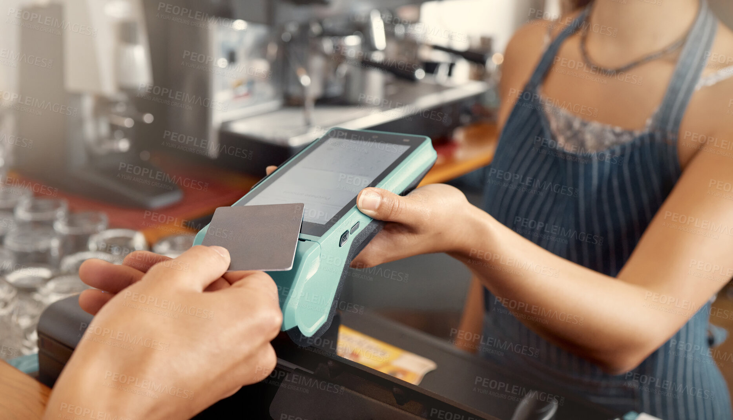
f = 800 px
length (the grey bank card seen at column 257, row 235) = 0.072 metres
range to the printed card on counter seen at column 383, row 356 = 0.861 metres
Distance (the grey bank card seen at column 257, row 235, the teal card payment terminal seen at column 333, row 212) = 0.077 metres
true length of the printed card on counter seen at column 383, row 356 = 0.107 metres
the grey bank card seen at column 257, row 235 depth (from camera) = 0.620 metres
